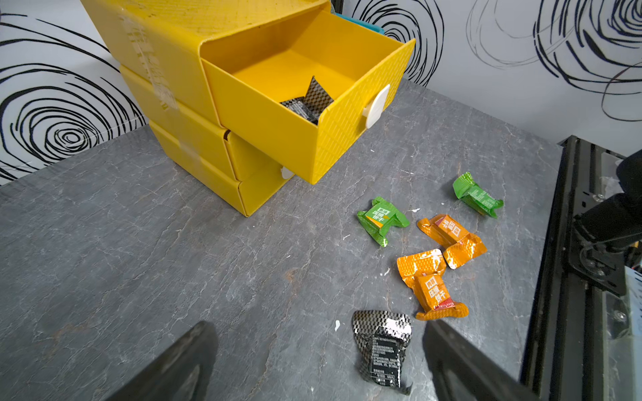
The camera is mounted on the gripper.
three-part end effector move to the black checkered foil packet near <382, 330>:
Right: 3 inches, then down: 6 inches, then forward: 4 inches
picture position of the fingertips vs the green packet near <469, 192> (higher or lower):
Lower
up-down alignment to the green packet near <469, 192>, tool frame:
Down: 3 inches
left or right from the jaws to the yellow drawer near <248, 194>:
Left
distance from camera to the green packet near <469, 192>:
15 inches
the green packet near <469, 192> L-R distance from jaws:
Right: 10 inches
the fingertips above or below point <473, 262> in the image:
Below
